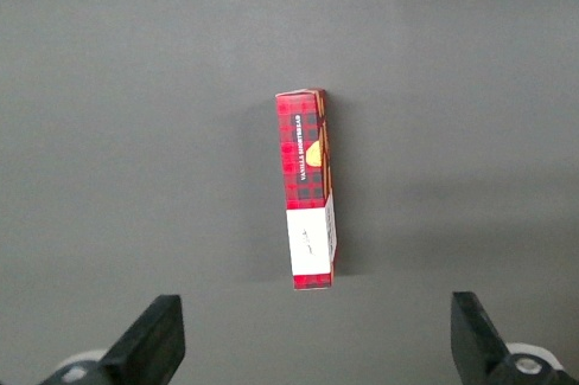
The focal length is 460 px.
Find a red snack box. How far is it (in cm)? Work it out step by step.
Position in the image: (303, 130)
Endpoints: (299, 90), (315, 286)
Apparent size = √((315 − 299)² + (286 − 90)²) = 197 px
Real size ≈ 22.0 cm
Depth = focal length × real size / apparent size = 460 × 22.0 / 197 = 51.4 cm
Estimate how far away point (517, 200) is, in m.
0.559
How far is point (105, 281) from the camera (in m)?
0.585
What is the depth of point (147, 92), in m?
0.540
